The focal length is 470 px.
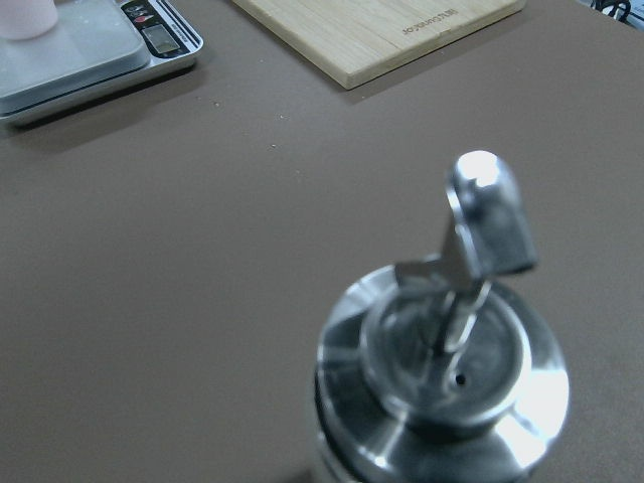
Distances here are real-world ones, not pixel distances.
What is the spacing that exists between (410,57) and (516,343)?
372 millimetres

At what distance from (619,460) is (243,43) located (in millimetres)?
468

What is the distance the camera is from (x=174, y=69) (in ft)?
1.48

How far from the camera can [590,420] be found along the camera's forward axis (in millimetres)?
243

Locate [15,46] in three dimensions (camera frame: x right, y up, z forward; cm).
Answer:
(-28.8, 18.1, 43.2)

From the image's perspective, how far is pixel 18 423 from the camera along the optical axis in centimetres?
25.6

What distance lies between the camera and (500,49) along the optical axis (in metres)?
0.46

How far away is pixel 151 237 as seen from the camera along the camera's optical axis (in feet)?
1.09

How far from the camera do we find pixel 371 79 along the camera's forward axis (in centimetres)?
43.6

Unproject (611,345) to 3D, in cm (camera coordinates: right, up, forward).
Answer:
(16.6, -6.1, 26.8)

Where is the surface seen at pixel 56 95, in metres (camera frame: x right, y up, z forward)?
(-0.234, 0.127, 0.408)

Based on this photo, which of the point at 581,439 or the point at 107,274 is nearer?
the point at 581,439

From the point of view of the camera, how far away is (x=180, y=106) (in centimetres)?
42.7

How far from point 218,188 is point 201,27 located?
0.25 meters

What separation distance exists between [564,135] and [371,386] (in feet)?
1.07

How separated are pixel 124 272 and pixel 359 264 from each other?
16.0cm

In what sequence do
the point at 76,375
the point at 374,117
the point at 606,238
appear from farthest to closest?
the point at 374,117 → the point at 606,238 → the point at 76,375

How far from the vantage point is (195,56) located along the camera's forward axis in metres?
0.45

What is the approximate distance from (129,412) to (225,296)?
8.6 cm

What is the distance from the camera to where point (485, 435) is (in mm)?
130

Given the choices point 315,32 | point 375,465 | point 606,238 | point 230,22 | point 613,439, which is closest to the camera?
point 375,465

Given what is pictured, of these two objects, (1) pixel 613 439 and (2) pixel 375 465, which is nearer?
(2) pixel 375 465

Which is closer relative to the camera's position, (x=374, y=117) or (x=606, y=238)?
(x=606, y=238)
